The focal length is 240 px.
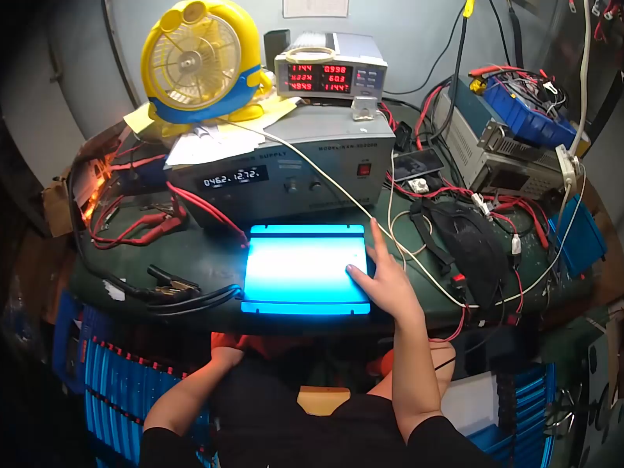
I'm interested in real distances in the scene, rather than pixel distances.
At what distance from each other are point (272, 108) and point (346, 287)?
36.8cm

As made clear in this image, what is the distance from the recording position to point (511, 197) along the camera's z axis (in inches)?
21.55

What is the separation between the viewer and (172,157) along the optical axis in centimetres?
35.7

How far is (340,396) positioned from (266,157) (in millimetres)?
635

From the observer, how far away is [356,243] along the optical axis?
0.436 metres

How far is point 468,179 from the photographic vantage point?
57.4cm

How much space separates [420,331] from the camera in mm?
329

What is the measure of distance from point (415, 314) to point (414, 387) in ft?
0.438

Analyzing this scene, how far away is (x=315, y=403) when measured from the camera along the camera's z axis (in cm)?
55.2

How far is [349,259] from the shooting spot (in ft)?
1.383

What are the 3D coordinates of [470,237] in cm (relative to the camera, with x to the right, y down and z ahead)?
(35.2, 0.7, 45.2)

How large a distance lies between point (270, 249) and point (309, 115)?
265mm

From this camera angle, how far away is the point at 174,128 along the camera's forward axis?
0.415 metres

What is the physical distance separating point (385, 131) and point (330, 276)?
280mm

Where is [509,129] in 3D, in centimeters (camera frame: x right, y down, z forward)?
(47.4, -26.2, 39.4)

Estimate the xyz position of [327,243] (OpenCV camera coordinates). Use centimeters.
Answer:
(2.9, 1.8, 44.4)

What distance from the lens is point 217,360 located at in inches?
18.56
